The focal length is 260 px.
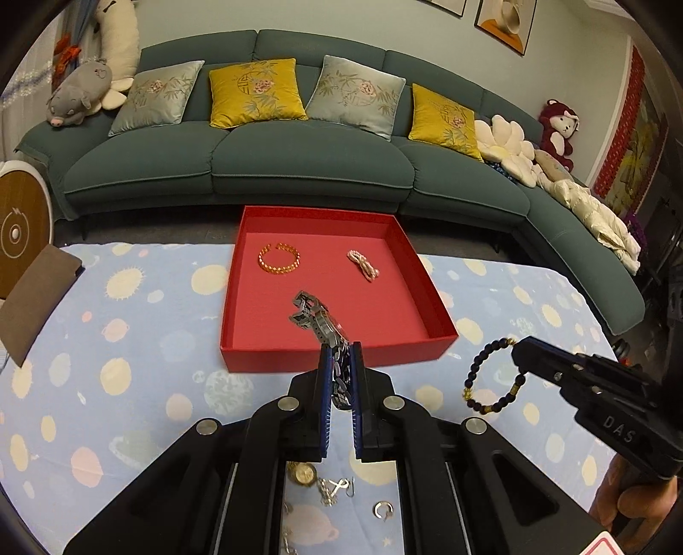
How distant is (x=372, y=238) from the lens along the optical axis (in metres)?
0.445

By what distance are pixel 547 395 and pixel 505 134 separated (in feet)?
5.242

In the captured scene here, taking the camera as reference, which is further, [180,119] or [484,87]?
[484,87]

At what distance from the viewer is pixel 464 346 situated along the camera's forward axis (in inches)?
12.63

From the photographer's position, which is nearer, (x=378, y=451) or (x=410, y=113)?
(x=378, y=451)

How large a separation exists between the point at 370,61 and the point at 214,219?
46.00 inches

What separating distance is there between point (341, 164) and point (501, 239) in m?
1.099

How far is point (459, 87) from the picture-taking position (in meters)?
1.159

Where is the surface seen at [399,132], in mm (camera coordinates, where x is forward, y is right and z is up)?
(1158, 288, 780)

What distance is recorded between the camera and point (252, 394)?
229 mm

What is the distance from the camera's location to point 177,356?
0.235 metres

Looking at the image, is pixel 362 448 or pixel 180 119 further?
pixel 180 119

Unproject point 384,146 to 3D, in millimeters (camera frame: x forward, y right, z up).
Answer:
(926, 164, 552)

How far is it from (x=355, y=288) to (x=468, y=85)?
5.551 feet

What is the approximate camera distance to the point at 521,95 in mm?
1239

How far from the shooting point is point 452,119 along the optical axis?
1.077 meters

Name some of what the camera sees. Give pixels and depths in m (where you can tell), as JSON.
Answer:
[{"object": "blue planet-print cloth", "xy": [128, 342], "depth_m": 0.225}, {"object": "green sofa", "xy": [299, 162], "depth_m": 0.769}, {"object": "small open ring", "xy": [383, 510]}, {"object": "red tray", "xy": [284, 360], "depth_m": 0.232}, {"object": "gold bracelet", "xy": [278, 259]}, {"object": "silver watch", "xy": [316, 318], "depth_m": 0.139}]

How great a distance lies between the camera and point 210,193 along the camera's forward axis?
2.583ft
